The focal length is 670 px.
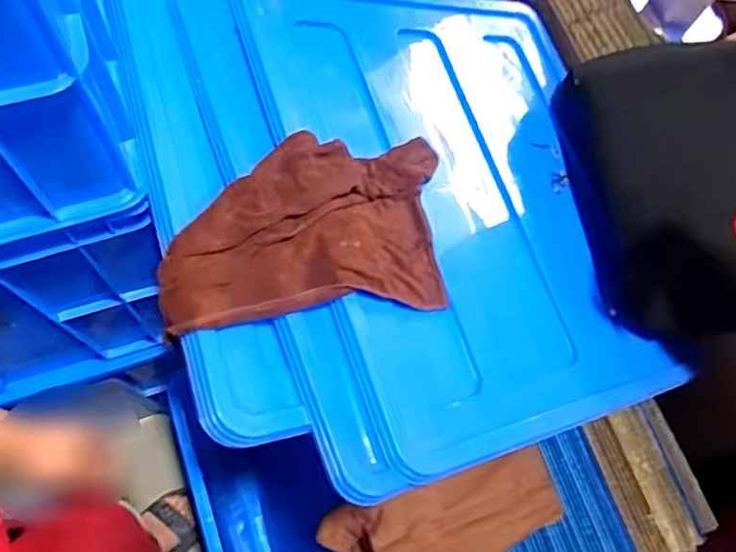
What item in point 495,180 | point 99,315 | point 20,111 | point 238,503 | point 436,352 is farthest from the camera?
point 238,503

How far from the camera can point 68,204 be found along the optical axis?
0.638 metres

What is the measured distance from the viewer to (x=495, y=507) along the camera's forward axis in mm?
764

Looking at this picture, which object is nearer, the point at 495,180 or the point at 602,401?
the point at 602,401

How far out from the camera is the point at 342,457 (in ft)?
2.028

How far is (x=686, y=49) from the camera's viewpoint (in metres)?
0.876

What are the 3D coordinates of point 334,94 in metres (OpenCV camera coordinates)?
(-0.040, -0.217, 0.797)

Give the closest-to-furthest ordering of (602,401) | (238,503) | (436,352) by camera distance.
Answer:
(436,352), (602,401), (238,503)

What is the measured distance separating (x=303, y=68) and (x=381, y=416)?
1.368 feet

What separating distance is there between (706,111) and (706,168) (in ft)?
0.237

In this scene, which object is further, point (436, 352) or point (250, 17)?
point (250, 17)

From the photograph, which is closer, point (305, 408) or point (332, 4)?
point (305, 408)

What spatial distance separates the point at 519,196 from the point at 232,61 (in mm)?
389

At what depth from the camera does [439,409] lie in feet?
2.150

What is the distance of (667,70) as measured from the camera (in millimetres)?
841

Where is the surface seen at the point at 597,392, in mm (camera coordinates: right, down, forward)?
(261, 133, 754)

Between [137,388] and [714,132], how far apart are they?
3.153ft

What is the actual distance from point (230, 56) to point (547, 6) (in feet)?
1.699

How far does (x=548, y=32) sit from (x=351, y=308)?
59.5cm

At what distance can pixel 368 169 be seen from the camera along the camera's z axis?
0.725 m

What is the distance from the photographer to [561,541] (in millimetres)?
756

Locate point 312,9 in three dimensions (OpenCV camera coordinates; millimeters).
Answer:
(-66, -322, 801)

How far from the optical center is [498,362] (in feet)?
2.340
